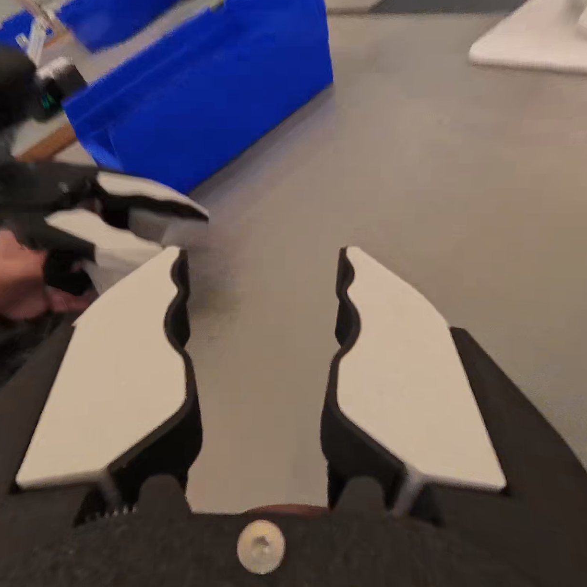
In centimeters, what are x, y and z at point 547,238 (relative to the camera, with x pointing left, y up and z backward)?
(-15.3, 3.4, -24.8)

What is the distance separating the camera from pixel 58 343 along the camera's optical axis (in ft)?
0.271

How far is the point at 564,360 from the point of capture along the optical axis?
0.203 meters

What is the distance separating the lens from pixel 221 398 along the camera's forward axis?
248 mm

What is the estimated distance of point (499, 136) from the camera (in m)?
0.319

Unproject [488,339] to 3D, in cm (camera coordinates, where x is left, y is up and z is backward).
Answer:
(-10.4, -2.5, -22.1)

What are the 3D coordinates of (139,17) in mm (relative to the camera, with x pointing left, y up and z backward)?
(411, 729, -964)

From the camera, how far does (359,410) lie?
0.241 feet

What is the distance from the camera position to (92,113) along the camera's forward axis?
1.585 feet

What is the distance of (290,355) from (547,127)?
0.264 meters

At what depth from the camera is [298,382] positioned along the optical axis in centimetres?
23.9

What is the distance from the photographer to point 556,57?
0.352m

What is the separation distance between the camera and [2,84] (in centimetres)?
20.8

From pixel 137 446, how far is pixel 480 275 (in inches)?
9.16
